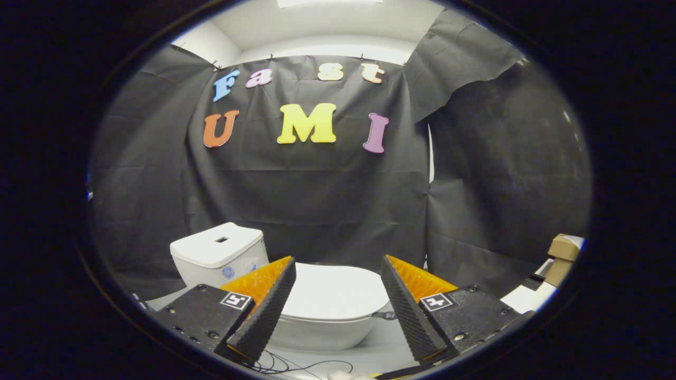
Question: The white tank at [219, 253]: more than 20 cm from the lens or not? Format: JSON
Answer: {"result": true}

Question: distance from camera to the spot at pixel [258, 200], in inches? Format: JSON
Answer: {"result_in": 41.9}

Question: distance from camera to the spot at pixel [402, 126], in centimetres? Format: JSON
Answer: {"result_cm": 103.3}

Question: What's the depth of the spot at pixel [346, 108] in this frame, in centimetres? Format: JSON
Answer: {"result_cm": 100.9}

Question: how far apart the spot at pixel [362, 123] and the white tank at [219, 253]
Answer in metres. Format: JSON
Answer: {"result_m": 1.100}

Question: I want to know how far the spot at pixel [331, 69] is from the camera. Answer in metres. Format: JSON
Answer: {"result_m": 0.968}

